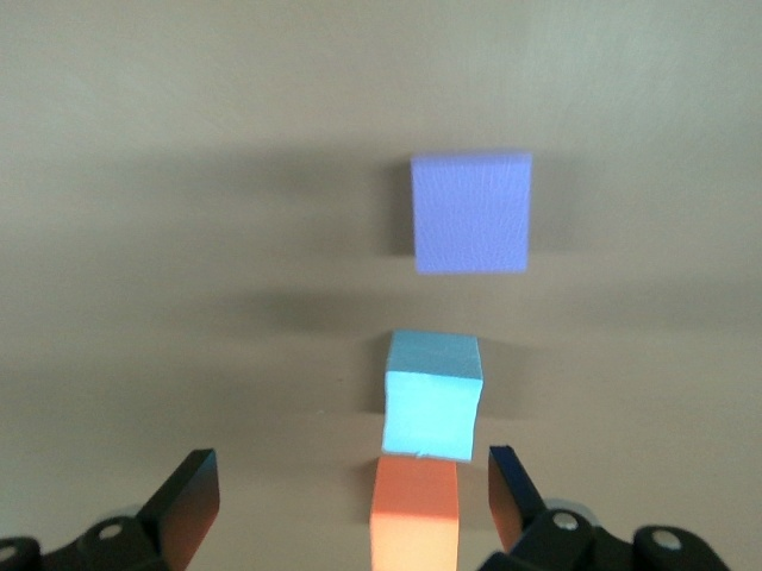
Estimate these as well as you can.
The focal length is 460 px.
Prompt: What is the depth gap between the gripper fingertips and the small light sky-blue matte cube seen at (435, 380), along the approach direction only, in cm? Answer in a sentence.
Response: Moving straight along its axis, the tool tip reaches the level of the small light sky-blue matte cube seen at (435, 380) after 10.7 centimeters.

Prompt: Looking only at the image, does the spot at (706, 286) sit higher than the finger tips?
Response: Yes.

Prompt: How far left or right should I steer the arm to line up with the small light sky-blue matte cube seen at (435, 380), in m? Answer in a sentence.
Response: The sideways correction needed to align the end effector with the small light sky-blue matte cube seen at (435, 380) is 0.042 meters to the right.

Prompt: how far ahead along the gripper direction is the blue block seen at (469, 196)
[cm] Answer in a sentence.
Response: The remaining forward travel before the fingers are even with the blue block seen at (469, 196) is 7.4 centimeters.

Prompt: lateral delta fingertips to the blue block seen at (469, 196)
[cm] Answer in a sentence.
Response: The off-center distance of the blue block seen at (469, 196) from the gripper centerline is 5.4 centimeters to the right.

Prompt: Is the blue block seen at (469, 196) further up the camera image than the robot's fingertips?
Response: Yes.

